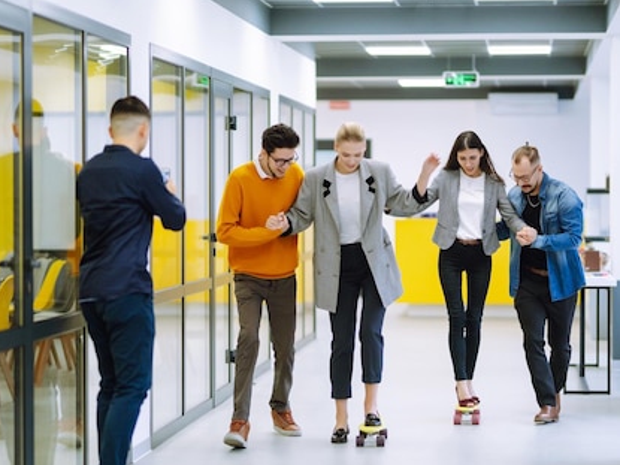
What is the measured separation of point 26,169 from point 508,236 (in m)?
3.35

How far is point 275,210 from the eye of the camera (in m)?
6.53

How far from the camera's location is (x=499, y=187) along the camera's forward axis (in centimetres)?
708

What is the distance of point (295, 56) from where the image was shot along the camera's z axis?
11.4 metres

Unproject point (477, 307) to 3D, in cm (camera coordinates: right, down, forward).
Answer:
(97, 43, 716)

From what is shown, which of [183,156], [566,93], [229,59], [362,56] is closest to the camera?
[183,156]

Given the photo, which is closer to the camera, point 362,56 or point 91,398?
point 91,398

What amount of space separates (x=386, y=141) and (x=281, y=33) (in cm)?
957

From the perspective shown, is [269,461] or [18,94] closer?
[18,94]

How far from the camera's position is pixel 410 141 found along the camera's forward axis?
19.9 m

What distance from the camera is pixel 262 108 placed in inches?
386

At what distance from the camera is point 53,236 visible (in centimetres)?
516

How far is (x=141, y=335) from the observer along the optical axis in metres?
5.07

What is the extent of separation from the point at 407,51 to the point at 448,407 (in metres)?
7.34

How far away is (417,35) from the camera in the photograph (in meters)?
10.8

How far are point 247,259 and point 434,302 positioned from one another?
832 cm

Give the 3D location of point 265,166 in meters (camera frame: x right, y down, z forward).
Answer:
(-0.23, -0.34, 6.48)

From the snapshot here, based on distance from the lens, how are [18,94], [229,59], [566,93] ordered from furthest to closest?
[566,93] → [229,59] → [18,94]

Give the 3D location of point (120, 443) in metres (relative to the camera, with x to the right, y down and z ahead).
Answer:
(-0.79, 0.87, 5.11)

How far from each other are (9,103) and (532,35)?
22.5 ft

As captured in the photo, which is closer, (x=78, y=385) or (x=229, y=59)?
(x=78, y=385)

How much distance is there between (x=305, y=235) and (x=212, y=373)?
3.87m

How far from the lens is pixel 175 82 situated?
23.5ft
